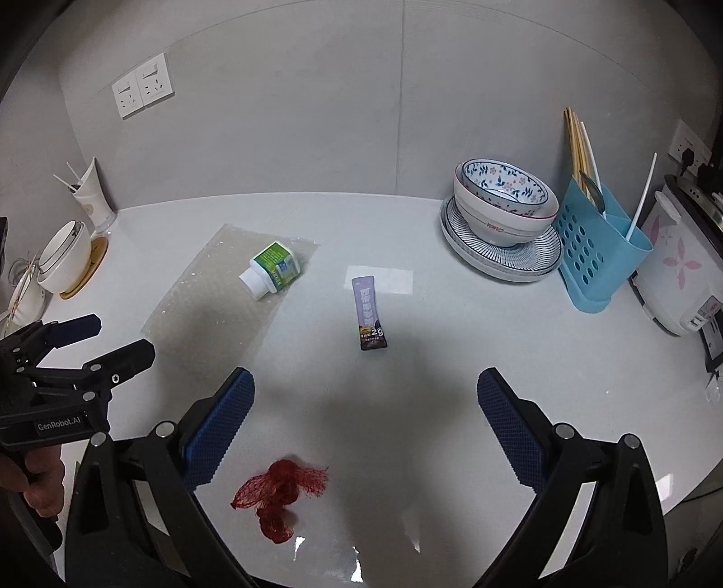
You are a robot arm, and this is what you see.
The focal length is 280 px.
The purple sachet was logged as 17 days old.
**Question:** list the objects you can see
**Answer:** bottle, bubble wrap, purple sachet, red mesh, bowls, plates, blue utensil holder, white appliance, grippers

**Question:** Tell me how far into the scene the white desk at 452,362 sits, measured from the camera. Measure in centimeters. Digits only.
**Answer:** 27.8

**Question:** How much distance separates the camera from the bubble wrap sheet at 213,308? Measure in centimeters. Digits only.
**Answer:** 31.8

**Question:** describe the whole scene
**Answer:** A white table against a grey wall has a green and white bottle lying on bubble wrap, a purple sachet and a bundle of red mesh. Stacked bowls and plates, a blue utensil holder and a white appliance sit on the right, with more dishes on the left. Black gripper jaws with dark blue pads reach in from the bottom, and a hand is partly visible at the left edge.

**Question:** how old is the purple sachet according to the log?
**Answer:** It was logged as 17 days old.

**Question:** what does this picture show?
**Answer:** A gripper's view of a white table with a bottle on bubble wrap, a purple sachet, red mesh and kitchenware around the edges.

